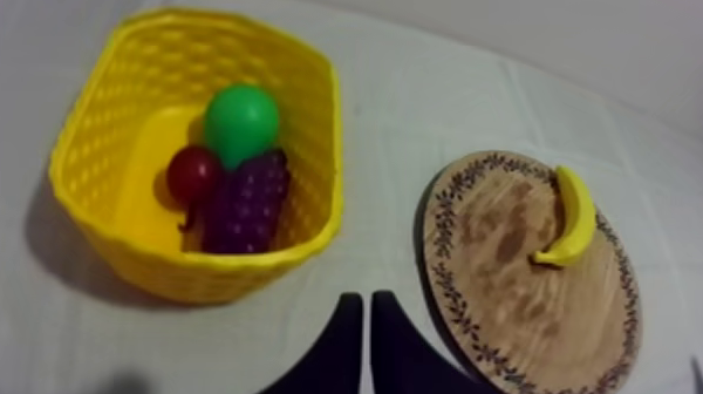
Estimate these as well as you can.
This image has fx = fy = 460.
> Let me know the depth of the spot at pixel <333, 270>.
approximately 36.9 centimeters
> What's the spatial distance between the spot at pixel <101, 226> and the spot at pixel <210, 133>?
approximately 16.5 centimeters
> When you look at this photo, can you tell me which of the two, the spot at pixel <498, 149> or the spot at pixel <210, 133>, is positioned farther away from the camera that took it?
the spot at pixel <498, 149>
